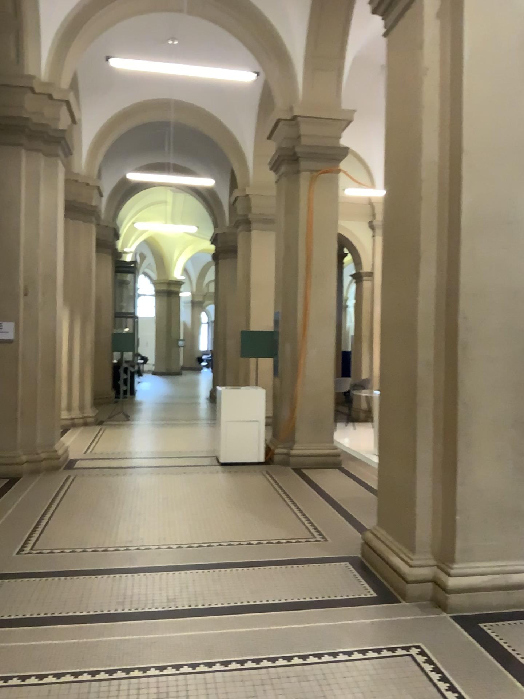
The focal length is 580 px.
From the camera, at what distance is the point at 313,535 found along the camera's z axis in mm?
4746

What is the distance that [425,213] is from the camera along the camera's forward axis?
3859mm

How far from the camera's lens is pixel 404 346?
13.3 feet

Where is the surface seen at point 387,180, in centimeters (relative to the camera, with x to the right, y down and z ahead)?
(88, -118, 412)

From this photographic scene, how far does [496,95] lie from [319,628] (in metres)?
3.38

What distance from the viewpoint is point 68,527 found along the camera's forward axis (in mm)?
4777

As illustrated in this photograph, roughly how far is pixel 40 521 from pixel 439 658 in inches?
132

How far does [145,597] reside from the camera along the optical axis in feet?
11.9

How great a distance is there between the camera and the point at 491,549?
3.68m

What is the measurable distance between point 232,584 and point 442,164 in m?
3.07

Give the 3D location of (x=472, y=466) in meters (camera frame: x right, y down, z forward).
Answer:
(1.33, 0.76, 3.71)

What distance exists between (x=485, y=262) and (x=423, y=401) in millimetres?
974

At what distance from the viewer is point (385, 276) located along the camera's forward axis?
4207 millimetres

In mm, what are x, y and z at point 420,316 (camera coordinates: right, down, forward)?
(1057, -206, 3932)

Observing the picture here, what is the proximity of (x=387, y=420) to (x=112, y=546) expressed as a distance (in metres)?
2.28

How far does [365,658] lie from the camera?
2992 millimetres

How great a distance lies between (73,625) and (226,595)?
0.93m

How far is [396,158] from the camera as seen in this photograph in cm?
406
